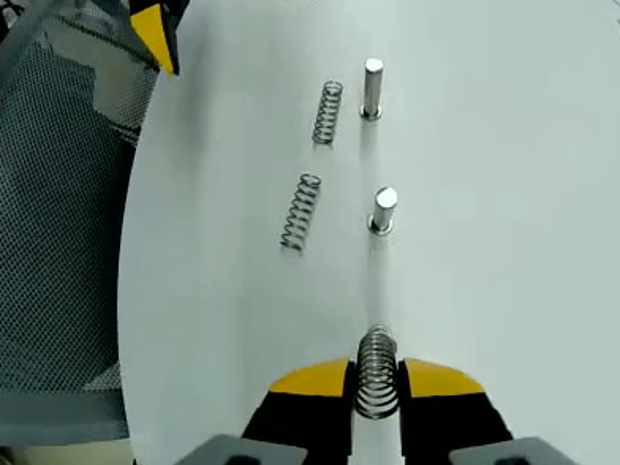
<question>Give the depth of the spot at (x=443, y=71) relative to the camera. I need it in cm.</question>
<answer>About 24.8 cm</answer>
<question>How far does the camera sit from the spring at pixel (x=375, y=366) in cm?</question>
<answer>About 11.6 cm</answer>
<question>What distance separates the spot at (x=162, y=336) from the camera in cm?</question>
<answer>About 23.1 cm</answer>
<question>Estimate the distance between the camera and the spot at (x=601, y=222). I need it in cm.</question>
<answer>About 19.8 cm</answer>
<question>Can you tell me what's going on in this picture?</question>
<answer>A gripper with black and yellow fingers holds a metal coil spring over a pale table where two more springs and two upright metal pins sit, with dark mesh furniture off to the left.</answer>
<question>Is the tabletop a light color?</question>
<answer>Yes, the tabletop is white or pale grey.</answer>
